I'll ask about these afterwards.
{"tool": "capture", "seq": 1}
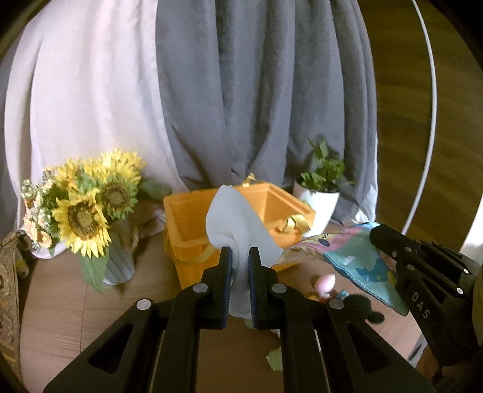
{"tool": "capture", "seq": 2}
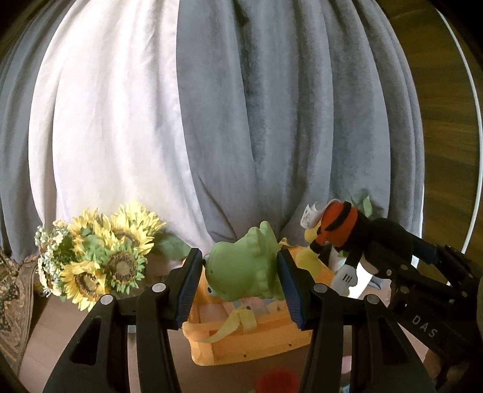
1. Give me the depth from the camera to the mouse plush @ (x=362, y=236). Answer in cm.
13.1 cm from the camera.
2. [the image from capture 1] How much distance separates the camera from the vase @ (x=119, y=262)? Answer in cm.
The depth is 30.0 cm.
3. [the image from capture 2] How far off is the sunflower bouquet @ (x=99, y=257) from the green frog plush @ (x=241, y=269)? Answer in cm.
Approximately 21.7 cm.
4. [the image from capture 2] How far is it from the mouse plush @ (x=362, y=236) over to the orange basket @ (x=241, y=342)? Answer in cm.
About 29.5 cm, straight-line.
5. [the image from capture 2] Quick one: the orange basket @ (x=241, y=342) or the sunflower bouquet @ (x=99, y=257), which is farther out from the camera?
the orange basket
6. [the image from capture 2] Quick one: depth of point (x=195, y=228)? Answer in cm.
About 43.2 cm.
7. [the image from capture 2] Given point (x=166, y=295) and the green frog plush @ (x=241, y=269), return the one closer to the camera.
The nearer one is point (x=166, y=295).
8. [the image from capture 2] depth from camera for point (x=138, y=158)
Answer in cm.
33.2 cm.
